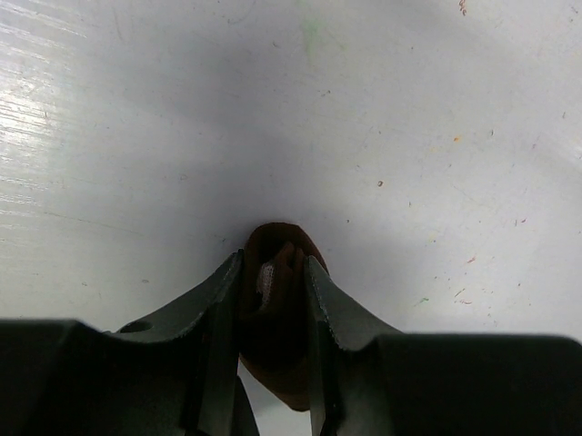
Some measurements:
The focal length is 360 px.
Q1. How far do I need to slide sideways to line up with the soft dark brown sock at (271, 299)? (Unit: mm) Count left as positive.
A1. 1

